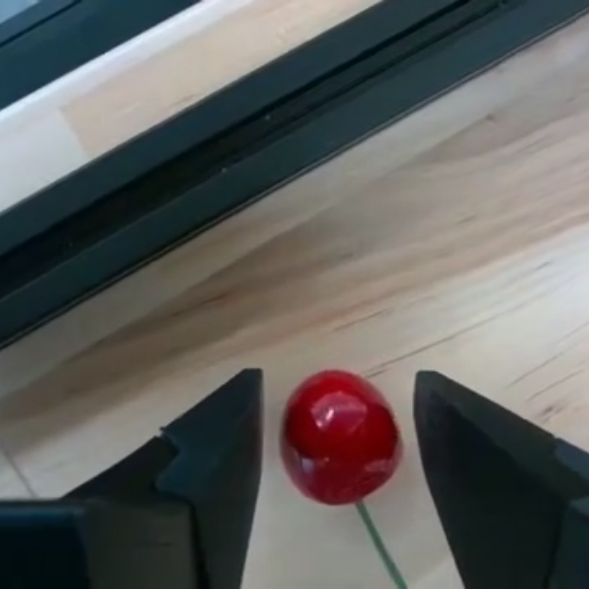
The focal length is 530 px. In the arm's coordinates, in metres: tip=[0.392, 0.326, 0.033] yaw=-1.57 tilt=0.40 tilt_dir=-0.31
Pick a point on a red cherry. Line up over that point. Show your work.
Red cherry: pixel (341, 437)
Going straight down, the gripper lands at: (341, 392)
Gap right in the picture: about -0.002 m
Gap up in the picture: about -0.009 m
Picture right, in the arm's axes = (cos(yaw), sin(yaw)) = (cos(-1.57), sin(-1.57)) = (0.001, -1.000)
Picture up, in the arm's axes = (-sin(yaw), cos(yaw)) = (1.000, 0.001)
Move = gap right * picture right + gap up * picture up = -0.002 * (0.001, -1.000) + (-0.009) * (1.000, 0.001) = (-0.009, 0.002) m
Goal = tip + move = (0.392, 0.326) + (-0.009, 0.002) = (0.383, 0.328) m
Distance to move = sqrt((-0.009)^2 + 0.002^2) = 0.009 m
Lined up before the move (within 0.02 m)? 0.009 < 0.02, so yes
